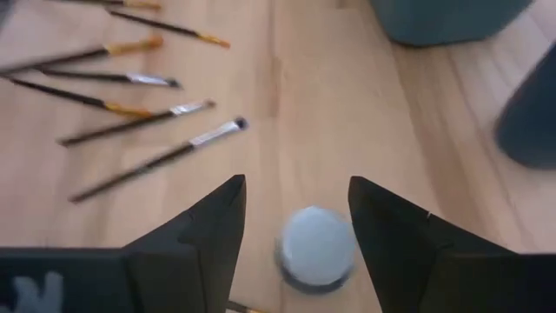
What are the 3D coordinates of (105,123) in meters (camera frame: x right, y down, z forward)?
(-0.157, -0.031, 0.257)

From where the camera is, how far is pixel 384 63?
261 mm

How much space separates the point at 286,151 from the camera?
0.749 feet

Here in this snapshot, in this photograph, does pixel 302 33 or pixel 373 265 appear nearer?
pixel 373 265

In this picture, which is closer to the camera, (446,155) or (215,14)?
(446,155)

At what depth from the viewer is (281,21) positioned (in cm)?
29.9

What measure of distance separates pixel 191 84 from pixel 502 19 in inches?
11.17

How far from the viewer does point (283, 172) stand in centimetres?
22.0

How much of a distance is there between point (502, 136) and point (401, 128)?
7.1cm

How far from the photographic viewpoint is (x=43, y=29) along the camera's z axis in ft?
1.08

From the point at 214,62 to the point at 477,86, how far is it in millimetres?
242

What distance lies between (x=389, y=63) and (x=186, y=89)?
0.632 feet

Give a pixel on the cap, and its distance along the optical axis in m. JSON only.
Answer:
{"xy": [317, 248], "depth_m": 0.189}

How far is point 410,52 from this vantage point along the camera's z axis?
264mm

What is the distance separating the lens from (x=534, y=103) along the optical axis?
17.3cm

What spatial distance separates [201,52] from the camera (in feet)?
0.94

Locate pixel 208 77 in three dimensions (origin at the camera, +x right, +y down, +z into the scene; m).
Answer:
(-0.065, -0.077, 0.271)

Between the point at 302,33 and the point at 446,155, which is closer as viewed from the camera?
the point at 446,155
